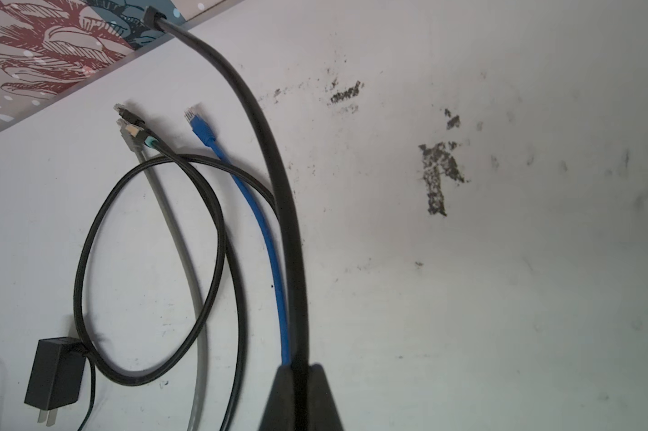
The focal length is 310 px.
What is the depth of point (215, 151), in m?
0.28
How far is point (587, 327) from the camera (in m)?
0.15
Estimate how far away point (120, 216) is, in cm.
31.0
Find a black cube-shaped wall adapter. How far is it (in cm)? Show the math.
Pixel: (57, 364)
Edge pixels: (32, 368), (81, 379)
Span in the image = √((81 - 32)² + (379 - 368)²) = 50 px
Physical span ≈ 4.2 cm
Distance from the camera = focal length × physical span / span in the image = 310 × 4.2 / 50 = 26.0 cm
